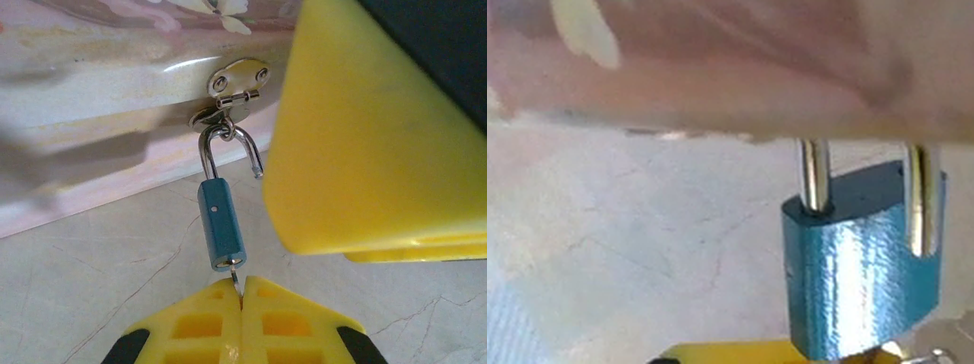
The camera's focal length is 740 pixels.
What depth does the camera see the padlock at pixel <860, 272> at, in m? 0.099 m from the camera.
Give me the range from the camera to the spot at pixel <850, 177>. [m] 0.104 m or so.
Which is farther out, the spot at pixel <599, 279> or the spot at pixel <790, 296>? The spot at pixel <599, 279>.
Give me the range from the camera to the spot at pixel <609, 135>. [m] Its depth is about 0.265 m.
Estimate the distance from the camera to the spot at pixel <561, 130>. [m] It's about 0.295 m away.
Straight-line distance, the padlock at pixel <860, 272> to the spot at pixel <532, 206>, in m? About 0.282 m apart.
